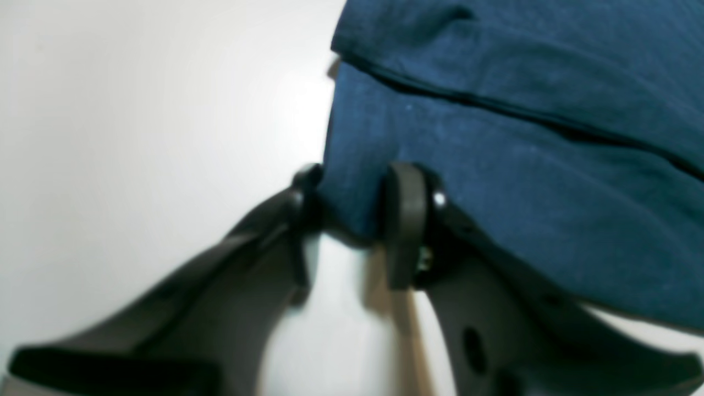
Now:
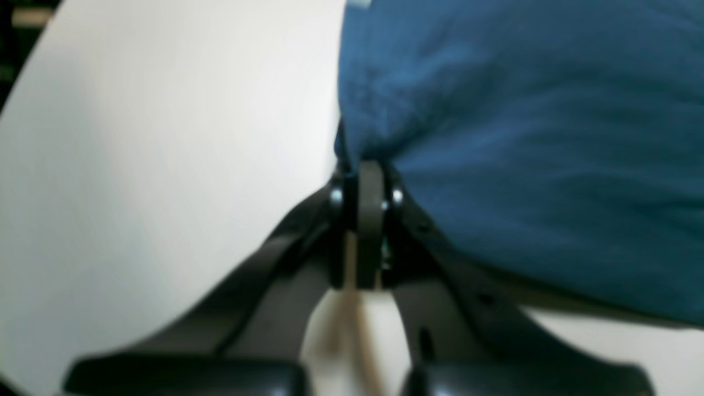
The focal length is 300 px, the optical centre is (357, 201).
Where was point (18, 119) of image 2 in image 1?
out of view
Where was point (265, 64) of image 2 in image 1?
[172, 31]
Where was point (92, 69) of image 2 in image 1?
out of view
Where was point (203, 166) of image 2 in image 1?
[38, 189]
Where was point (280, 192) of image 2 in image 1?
[166, 250]
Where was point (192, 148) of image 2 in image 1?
[25, 156]
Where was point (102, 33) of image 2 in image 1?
out of view
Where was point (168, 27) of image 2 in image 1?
out of view
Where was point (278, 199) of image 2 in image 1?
[160, 263]
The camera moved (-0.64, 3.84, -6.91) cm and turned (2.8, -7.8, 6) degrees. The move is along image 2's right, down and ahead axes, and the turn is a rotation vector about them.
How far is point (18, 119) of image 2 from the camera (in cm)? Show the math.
In image 1: out of view, so can't triangulate
Depth ~ 22.6 cm
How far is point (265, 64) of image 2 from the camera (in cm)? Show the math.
In image 1: (172, 31)
Lens distortion: small
Without the rotation = (172, 31) rotated by (-2.8, 7.8, -6) degrees = (214, 77)
Disparity in x = 214 - 265 = -51 px
Pixels from centre = 214 - 357 = -143 px
Depth = (focal length * move right - pixels from centre * move ahead) / disparity = (300 * (-0.64) - (-143) * (-6.91)) / (-51) = (-192 - 988.13) / (-51) = -1180.13 / (-51) = 23.1 cm
